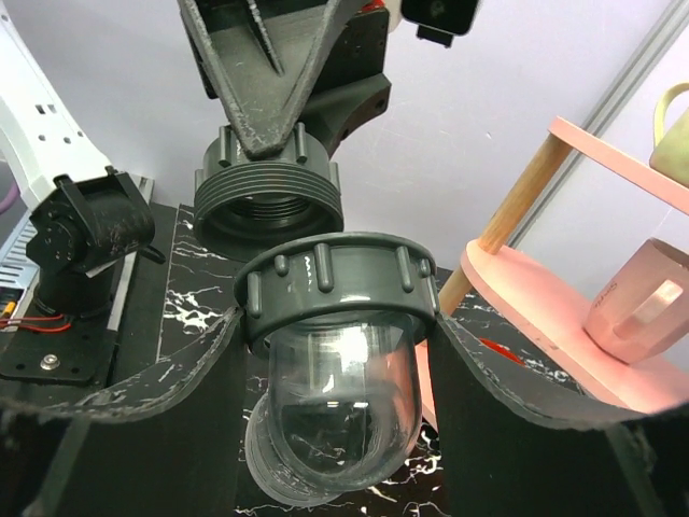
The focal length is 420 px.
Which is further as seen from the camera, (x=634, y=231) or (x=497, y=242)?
(x=634, y=231)

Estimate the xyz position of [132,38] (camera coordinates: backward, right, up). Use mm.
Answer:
(-560, -290, 302)

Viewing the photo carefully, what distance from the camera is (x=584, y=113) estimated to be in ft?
2.581

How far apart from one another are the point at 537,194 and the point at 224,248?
0.409 metres

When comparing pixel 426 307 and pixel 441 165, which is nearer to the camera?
pixel 426 307

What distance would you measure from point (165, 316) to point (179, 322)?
0.017 metres

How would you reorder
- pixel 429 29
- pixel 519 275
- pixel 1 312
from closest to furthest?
1. pixel 429 29
2. pixel 1 312
3. pixel 519 275

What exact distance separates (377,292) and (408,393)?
0.110 feet

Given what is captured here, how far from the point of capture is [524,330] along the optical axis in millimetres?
414

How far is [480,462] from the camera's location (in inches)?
3.65

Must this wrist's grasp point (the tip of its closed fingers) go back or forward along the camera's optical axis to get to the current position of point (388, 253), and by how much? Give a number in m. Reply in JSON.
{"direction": "back", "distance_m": 0.029}

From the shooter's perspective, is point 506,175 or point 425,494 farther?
point 506,175

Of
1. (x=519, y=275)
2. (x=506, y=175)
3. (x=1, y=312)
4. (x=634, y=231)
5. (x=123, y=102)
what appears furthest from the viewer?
(x=506, y=175)

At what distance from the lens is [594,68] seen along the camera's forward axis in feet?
2.416

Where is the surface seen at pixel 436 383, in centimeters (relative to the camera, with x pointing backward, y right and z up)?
(-13.2, 2.8, -3.8)

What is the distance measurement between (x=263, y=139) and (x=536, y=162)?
0.396 meters

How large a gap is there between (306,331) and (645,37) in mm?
901

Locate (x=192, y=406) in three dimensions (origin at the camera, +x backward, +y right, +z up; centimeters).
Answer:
(-8.5, -3.2, -2.9)

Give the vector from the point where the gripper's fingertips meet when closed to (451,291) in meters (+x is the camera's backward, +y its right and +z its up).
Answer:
(-0.396, 0.135, -0.017)

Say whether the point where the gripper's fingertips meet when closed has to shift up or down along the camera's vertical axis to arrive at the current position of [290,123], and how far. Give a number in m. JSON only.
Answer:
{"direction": "up", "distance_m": 0.069}

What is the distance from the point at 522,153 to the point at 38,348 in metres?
0.803

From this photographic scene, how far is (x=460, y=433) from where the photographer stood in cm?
10.8

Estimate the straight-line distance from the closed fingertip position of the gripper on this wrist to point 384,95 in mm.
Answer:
153

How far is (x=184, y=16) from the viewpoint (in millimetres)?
157

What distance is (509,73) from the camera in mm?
706

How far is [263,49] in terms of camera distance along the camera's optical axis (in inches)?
6.29

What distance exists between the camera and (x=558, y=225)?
0.851 meters
